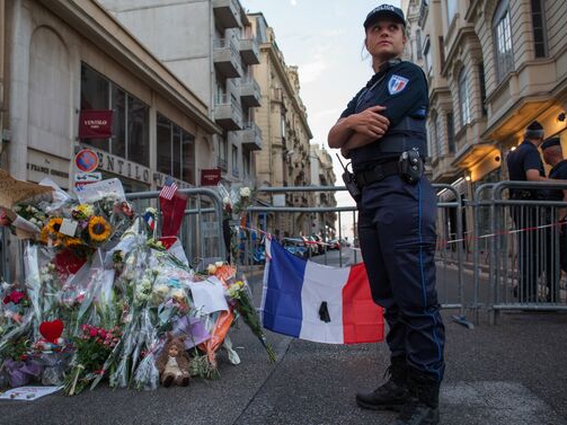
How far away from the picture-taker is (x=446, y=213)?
5.62 m

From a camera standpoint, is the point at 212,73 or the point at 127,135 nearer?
the point at 127,135

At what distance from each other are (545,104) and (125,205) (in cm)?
1344

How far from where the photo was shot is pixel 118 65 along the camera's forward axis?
1717cm

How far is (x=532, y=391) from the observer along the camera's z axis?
9.39ft

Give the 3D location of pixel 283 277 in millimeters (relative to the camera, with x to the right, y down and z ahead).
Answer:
(-2, 513, 4015)

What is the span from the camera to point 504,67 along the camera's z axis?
56.2 feet

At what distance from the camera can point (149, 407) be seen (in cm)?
273

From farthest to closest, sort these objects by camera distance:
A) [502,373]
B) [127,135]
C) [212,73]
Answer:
[212,73] > [127,135] > [502,373]

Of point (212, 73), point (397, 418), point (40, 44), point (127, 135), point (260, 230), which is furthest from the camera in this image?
point (212, 73)

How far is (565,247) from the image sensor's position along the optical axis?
5270mm

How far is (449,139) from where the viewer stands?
3008 centimetres

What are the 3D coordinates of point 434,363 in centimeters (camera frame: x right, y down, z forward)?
(70, 70, 240)

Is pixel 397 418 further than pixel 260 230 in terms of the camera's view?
No

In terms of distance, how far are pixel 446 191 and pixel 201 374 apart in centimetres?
372

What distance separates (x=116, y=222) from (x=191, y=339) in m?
1.08

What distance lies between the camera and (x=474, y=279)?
5013mm

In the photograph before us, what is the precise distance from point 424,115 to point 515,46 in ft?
48.4

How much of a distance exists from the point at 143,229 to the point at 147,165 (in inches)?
620

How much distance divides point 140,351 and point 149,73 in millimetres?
16761

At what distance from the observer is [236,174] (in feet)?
104

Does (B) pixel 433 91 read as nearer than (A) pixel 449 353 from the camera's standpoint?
No

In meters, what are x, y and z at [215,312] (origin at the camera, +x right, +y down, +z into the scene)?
(-0.47, 0.69, 3.52)
